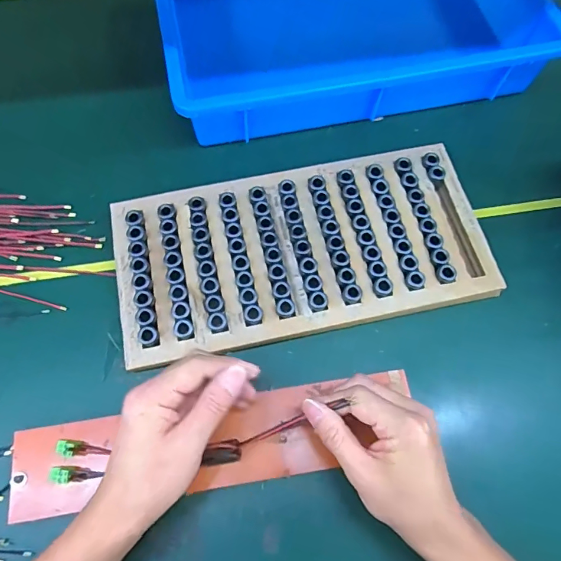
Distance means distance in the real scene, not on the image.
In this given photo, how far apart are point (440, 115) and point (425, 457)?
0.395m

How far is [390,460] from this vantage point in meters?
0.299

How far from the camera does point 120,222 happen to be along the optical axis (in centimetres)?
43.6

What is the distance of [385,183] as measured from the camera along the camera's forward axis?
44.7cm

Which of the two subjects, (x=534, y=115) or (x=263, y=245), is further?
(x=534, y=115)

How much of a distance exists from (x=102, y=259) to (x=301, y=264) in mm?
204

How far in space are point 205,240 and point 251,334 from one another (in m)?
0.102

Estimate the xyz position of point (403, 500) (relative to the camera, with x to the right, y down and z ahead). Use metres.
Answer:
(0.082, 0.147, 0.293)

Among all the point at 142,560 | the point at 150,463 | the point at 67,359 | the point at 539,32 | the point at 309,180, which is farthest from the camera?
the point at 539,32

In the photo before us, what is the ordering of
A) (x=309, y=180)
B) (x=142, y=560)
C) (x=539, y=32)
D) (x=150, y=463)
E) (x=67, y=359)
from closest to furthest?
(x=150, y=463) < (x=142, y=560) < (x=67, y=359) < (x=309, y=180) < (x=539, y=32)

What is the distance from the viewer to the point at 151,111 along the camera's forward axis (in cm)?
49.6

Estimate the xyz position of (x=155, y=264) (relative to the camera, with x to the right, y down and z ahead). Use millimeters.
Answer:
(-120, -15, 421)

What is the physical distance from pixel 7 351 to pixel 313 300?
288 millimetres

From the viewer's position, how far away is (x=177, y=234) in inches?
16.78

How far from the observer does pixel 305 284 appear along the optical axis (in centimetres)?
41.2

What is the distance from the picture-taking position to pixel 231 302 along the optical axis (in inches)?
15.95

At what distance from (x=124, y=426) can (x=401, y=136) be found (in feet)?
1.370

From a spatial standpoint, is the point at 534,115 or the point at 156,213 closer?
the point at 156,213

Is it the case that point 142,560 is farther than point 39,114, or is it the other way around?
point 39,114

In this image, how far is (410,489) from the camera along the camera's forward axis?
0.292 m

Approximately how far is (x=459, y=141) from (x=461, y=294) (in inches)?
8.02

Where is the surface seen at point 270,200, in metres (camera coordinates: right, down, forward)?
(-0.010, -0.082, 0.448)

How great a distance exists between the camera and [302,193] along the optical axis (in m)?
0.449
